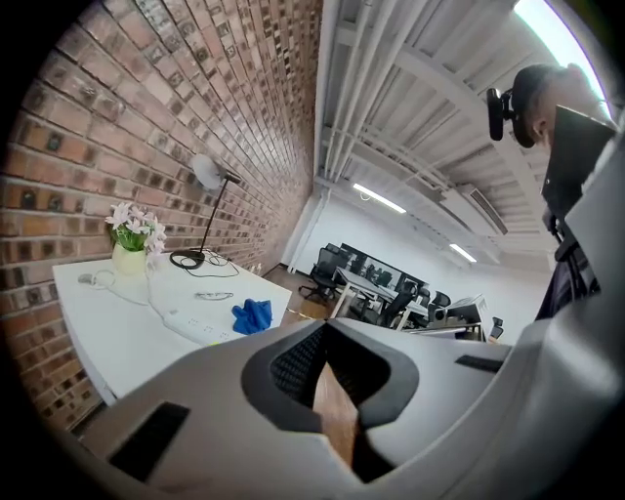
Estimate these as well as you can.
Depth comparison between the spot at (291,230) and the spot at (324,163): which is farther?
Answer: spot at (291,230)
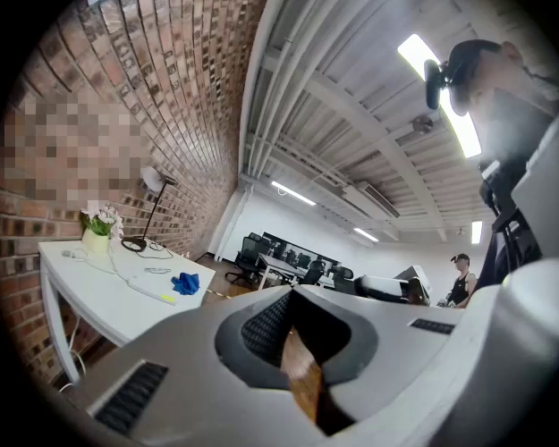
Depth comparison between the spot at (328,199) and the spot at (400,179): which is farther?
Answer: spot at (328,199)
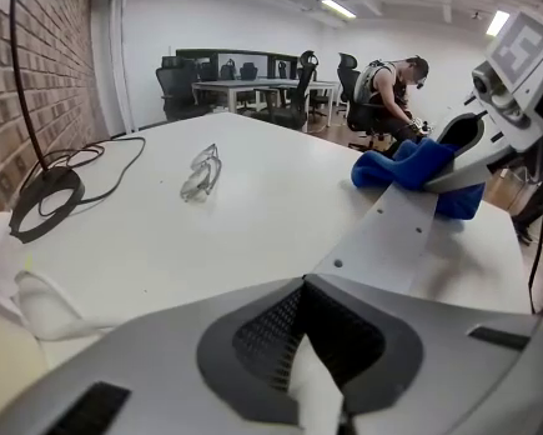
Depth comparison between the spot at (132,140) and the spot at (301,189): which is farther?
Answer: spot at (132,140)
